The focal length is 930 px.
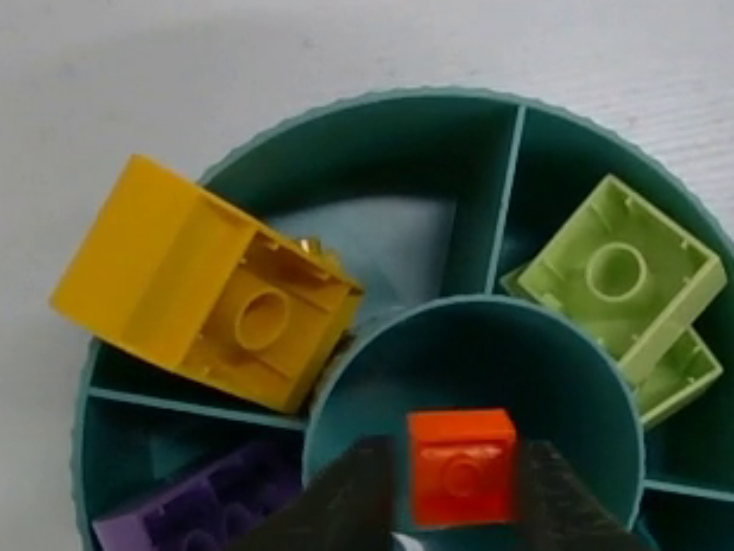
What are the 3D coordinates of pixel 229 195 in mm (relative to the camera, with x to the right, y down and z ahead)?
(-28, -16, 203)

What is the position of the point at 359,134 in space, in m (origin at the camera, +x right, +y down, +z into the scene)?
(-0.001, -0.031, 0.214)

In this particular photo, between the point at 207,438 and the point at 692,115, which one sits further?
the point at 692,115

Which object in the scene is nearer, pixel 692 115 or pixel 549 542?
pixel 549 542

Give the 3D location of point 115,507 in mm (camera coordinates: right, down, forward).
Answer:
(-49, 46, 186)

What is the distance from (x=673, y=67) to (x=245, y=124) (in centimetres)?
13.5

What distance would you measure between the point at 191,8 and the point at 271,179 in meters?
0.093

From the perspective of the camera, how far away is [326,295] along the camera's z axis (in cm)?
19.5

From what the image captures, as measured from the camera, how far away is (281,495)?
0.637 feet

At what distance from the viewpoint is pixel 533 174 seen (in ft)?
0.718

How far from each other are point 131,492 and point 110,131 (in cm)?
12.4

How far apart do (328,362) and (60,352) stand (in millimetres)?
107

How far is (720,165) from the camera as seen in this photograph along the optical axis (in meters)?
0.293

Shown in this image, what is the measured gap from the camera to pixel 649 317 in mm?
193

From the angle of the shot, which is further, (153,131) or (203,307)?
(153,131)

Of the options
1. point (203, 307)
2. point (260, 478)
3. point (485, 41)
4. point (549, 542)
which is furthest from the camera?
point (485, 41)

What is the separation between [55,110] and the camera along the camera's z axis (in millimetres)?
282

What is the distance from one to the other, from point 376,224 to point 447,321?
0.107m

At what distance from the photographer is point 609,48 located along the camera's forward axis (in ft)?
0.965

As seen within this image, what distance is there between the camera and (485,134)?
0.212 metres

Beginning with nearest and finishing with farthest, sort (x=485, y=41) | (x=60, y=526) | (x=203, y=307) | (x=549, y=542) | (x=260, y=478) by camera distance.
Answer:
(x=549, y=542) < (x=203, y=307) < (x=260, y=478) < (x=60, y=526) < (x=485, y=41)

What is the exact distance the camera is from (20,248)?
0.911 ft

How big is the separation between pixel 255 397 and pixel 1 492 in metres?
0.122
